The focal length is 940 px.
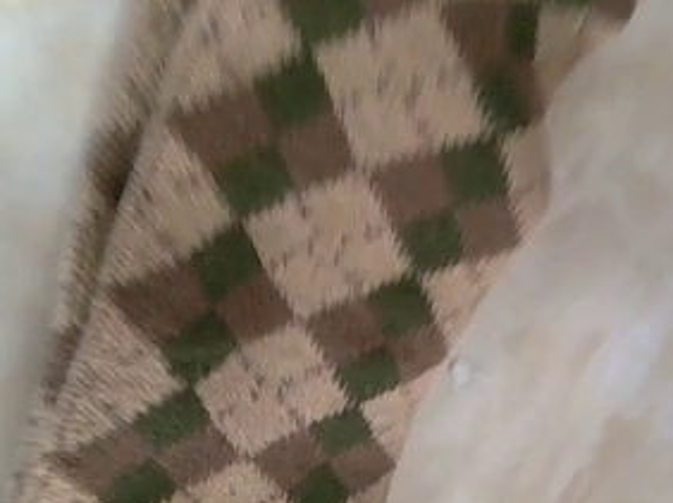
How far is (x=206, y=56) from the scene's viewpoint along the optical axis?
0.136 m

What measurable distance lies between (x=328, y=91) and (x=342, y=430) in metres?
0.066

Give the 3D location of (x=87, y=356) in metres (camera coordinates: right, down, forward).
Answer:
(-0.036, 0.016, 0.138)

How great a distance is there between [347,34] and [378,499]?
95 millimetres

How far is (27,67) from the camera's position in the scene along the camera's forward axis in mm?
129

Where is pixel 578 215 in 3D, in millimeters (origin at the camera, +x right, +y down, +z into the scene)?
(57, -8, 222)

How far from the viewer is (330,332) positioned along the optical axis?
0.550 ft

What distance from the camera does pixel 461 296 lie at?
0.586ft

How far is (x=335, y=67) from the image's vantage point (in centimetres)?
14.9

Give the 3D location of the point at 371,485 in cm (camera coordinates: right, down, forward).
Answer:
(0.7, 4.8, 18.9)

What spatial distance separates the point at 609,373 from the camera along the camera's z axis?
257 mm

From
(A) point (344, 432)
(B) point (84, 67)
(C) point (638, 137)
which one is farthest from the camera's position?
(C) point (638, 137)

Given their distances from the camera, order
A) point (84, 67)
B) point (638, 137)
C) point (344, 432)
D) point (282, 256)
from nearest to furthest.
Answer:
point (84, 67)
point (282, 256)
point (344, 432)
point (638, 137)

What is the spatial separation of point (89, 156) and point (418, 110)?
0.055m

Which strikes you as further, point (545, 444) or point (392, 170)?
point (545, 444)

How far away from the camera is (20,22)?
12.7 centimetres

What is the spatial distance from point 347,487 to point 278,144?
0.075 meters

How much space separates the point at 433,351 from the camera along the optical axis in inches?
7.14

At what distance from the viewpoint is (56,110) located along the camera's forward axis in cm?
13.4

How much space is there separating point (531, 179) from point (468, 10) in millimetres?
33

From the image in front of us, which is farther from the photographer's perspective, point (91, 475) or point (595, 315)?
point (595, 315)

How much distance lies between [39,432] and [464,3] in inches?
3.83
